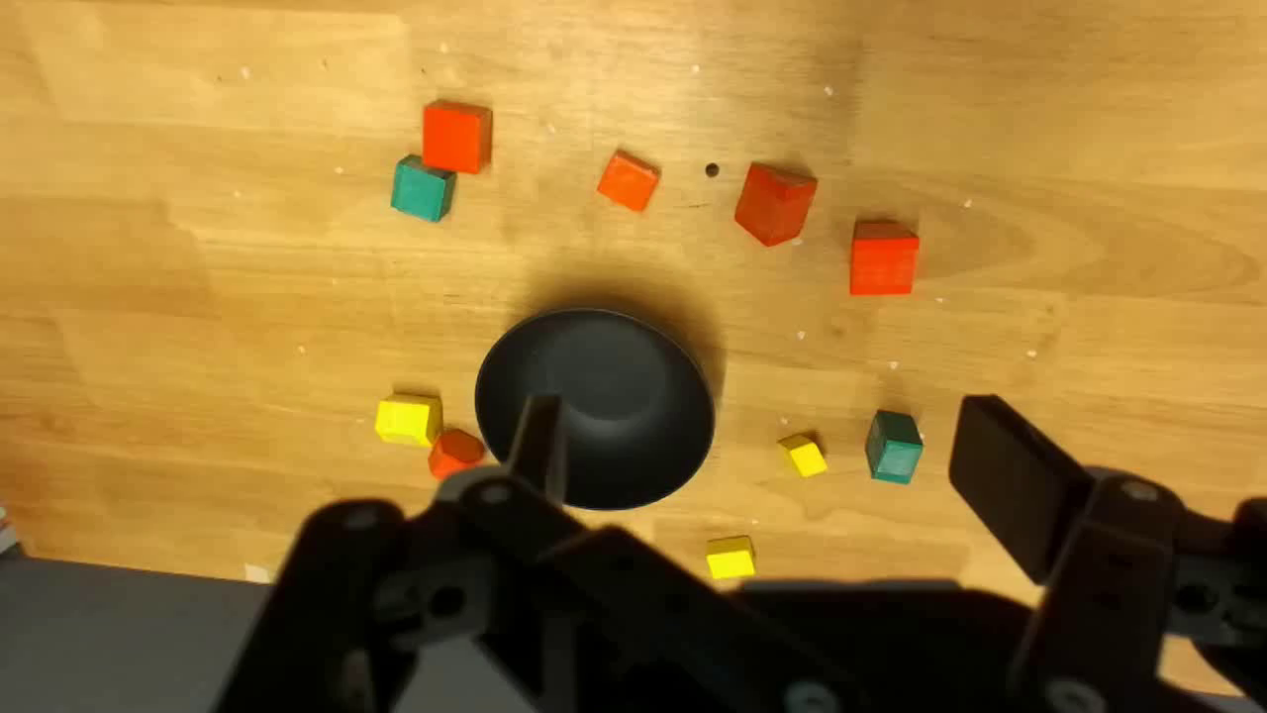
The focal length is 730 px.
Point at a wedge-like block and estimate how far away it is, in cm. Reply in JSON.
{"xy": [775, 204], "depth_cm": 45.2}
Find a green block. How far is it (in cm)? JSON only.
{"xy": [422, 190], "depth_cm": 48.6}
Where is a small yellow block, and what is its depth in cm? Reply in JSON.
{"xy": [803, 458], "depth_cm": 56.1}
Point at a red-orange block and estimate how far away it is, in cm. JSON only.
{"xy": [454, 453], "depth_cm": 58.7}
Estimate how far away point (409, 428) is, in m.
0.570
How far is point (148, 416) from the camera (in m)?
0.643
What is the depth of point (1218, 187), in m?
0.450
